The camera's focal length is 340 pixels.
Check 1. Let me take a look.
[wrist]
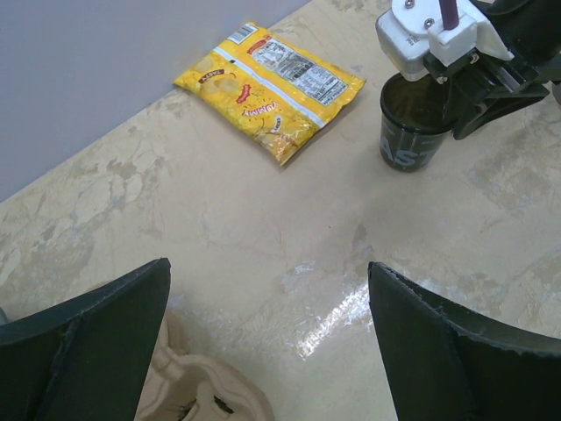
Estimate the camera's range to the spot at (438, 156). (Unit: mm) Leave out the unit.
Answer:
441
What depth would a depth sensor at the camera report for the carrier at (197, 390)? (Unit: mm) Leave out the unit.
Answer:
306
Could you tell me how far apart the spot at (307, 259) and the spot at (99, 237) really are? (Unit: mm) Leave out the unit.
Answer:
266
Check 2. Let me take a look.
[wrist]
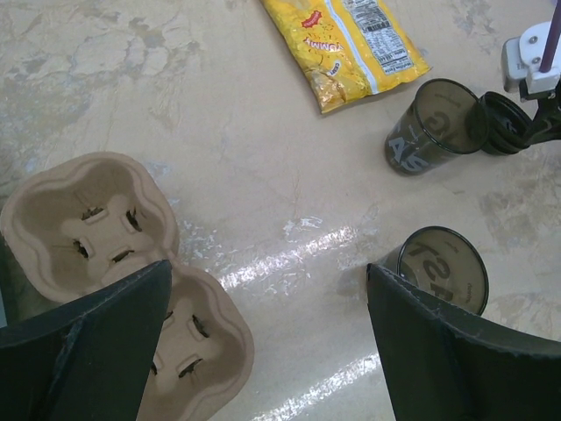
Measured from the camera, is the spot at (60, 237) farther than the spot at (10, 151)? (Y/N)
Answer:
N.
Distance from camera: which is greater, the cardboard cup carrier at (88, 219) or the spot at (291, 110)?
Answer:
spot at (291, 110)
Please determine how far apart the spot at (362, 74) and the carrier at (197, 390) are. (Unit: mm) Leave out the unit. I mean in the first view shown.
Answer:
471
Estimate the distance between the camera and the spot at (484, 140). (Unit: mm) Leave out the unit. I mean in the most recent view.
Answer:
351
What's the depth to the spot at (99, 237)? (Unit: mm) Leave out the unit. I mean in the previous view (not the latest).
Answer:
433
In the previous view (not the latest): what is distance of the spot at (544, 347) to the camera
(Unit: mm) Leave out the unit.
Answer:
62
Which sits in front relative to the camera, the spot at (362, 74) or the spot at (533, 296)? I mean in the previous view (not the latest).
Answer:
spot at (533, 296)
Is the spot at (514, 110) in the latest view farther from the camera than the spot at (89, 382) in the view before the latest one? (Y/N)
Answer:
Y.
